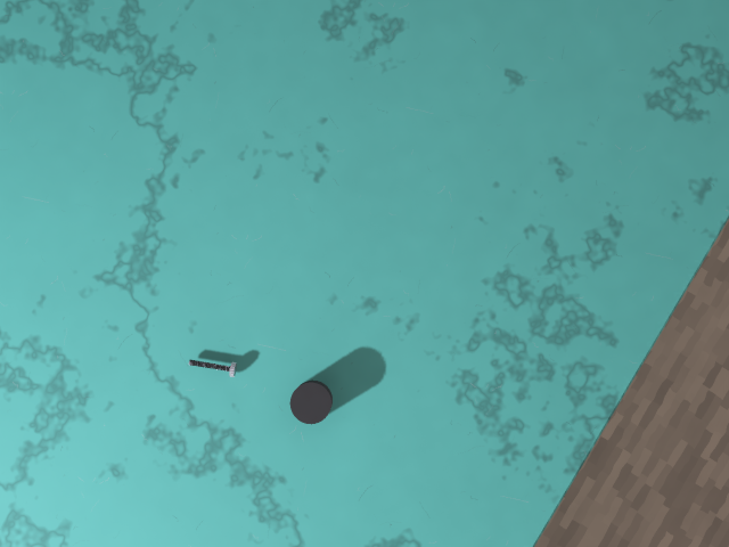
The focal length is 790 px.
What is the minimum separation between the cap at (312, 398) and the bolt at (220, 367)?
5.0 centimetres
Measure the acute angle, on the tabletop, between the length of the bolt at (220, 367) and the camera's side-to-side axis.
9°
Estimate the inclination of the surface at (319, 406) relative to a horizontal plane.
0°
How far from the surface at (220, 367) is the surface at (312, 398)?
8.1 centimetres
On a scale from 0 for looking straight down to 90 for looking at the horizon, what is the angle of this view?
4°
